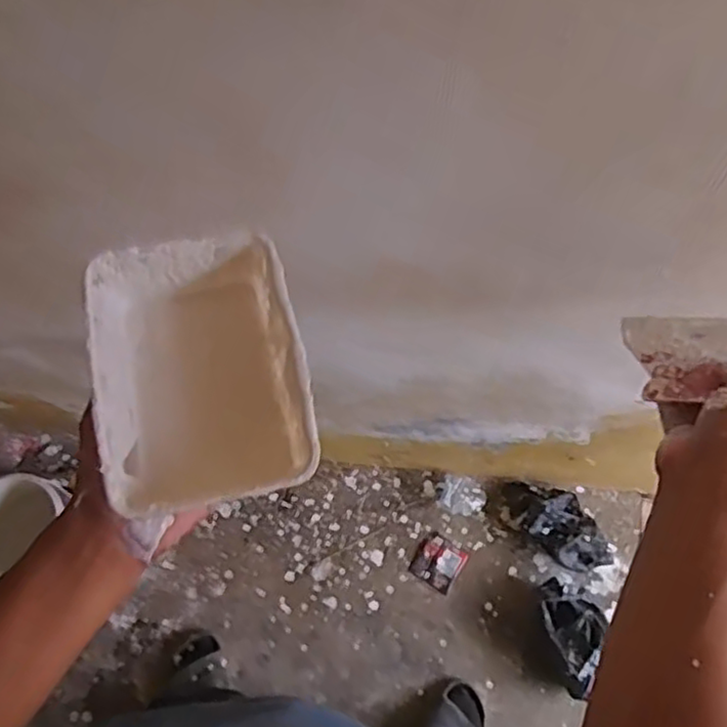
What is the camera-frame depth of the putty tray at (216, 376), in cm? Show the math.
Edges: (100, 253), (148, 562)
Actual size across the line of sight ≈ 20.6 cm
Size in pixels = sqrt((148 - 100)^2 + (562 - 253)^2) = 313 px
Focal length ≈ 680 px
Distance = focal length * actual size / size in pixels = 680 * 20.6 / 313 = 44.8 cm
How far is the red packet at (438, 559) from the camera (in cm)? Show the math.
Edges: (417, 547), (459, 575)
Actual size across the line of sight ≈ 10.1 cm
Size in pixels = sqrt((459 - 417)^2 + (575 - 547)^2) = 50 px
Distance = focal length * actual size / size in pixels = 680 * 10.1 / 50 = 137.4 cm
